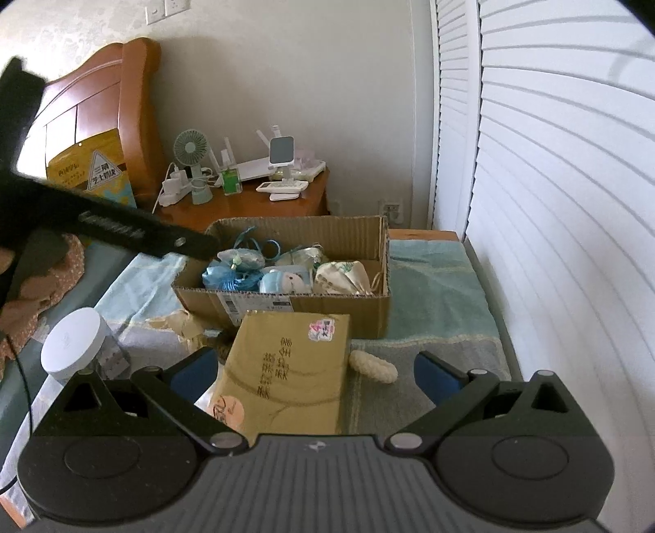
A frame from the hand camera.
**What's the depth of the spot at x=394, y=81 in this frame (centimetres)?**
74.2

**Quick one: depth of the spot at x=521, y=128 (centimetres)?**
24.1

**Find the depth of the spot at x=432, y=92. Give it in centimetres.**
72.1

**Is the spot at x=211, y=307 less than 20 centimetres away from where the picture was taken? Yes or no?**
no

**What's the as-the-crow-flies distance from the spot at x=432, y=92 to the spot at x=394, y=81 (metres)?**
0.118

